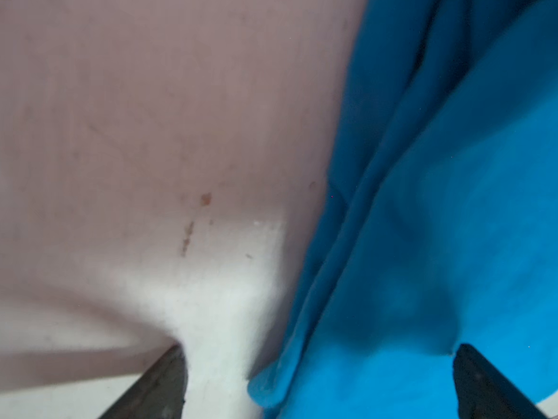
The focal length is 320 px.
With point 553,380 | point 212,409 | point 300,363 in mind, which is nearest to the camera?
point 300,363

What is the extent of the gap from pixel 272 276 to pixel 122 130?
5.3 cm

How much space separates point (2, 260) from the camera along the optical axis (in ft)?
0.241

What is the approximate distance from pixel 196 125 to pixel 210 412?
10.3 centimetres

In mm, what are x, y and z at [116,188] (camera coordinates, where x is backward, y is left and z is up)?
(-70, 33, 4)

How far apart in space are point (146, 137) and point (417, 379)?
0.116m

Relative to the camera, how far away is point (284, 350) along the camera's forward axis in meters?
0.101

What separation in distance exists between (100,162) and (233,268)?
0.132 feet

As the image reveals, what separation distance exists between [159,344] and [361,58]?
0.293 ft

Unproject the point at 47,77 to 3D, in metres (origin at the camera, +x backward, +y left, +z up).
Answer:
(-0.057, 0.038, 0.021)

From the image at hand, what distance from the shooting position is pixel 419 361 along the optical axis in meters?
0.108

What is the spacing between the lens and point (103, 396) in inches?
4.14

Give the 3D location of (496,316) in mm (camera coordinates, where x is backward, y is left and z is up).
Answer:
(-102, -74, -34)

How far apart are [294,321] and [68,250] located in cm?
6.2

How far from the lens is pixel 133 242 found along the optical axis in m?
0.079

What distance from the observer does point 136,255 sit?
0.080 m

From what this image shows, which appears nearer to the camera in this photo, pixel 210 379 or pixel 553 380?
pixel 210 379

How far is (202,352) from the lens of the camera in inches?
4.17

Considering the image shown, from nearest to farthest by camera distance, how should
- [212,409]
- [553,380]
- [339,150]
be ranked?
[339,150] → [212,409] → [553,380]

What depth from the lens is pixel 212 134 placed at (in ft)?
0.223

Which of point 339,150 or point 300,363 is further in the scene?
point 300,363

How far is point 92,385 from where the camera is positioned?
0.101m

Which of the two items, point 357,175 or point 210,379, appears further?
point 210,379
